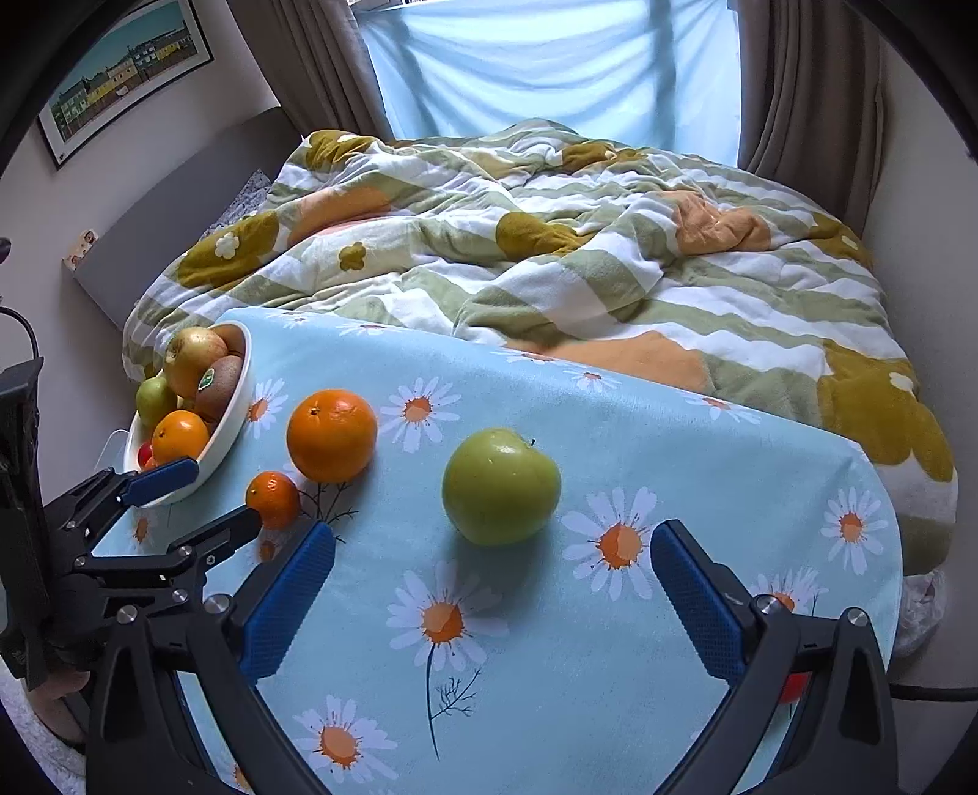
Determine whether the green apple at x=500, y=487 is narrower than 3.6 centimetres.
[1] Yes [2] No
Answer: 2
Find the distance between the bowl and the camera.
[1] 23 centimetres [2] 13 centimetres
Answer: 1
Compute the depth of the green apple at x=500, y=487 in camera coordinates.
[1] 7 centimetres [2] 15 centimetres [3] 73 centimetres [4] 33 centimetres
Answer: 2
